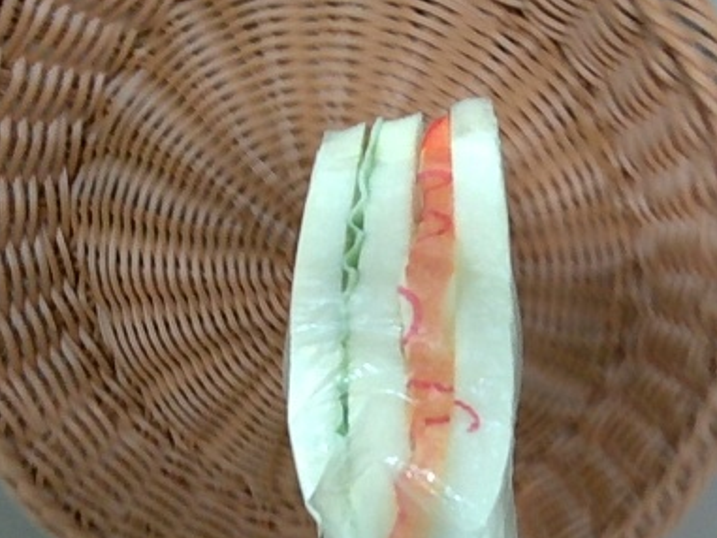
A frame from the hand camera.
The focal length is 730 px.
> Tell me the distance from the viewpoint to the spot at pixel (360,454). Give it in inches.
5.9 in, roughly.
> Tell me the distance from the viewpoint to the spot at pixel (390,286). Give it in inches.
6.6 in, roughly.
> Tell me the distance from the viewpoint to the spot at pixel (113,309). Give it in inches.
12.1 in, roughly.
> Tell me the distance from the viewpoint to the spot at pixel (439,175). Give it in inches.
7.2 in, roughly.
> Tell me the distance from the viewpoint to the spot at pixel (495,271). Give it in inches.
6.6 in, roughly.
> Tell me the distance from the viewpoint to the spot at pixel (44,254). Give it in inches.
11.7 in, roughly.
